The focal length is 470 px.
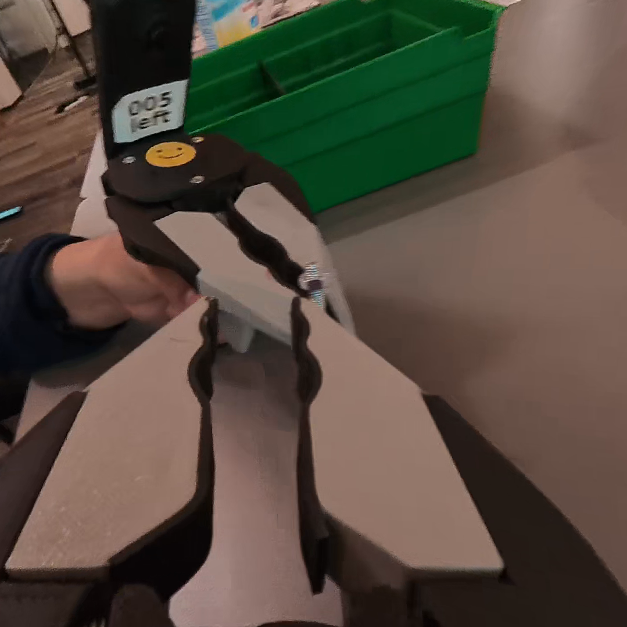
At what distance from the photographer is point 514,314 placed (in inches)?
11.02

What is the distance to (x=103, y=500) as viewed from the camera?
67mm

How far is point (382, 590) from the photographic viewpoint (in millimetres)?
59

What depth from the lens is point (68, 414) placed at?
0.08 m

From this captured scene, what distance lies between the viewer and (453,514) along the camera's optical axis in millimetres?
72

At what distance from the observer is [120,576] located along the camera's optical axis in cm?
5.8

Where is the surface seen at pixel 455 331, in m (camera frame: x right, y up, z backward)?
(0.078, -0.013, -0.280)

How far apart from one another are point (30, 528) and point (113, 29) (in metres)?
0.20

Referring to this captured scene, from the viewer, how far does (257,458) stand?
0.24m

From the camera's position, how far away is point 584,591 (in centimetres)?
6.3

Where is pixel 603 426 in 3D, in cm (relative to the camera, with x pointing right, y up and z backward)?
(12.5, -5.2, -22.1)

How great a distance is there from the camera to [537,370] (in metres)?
0.25

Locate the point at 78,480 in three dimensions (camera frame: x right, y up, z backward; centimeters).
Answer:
(-3.8, -2.7, -6.9)
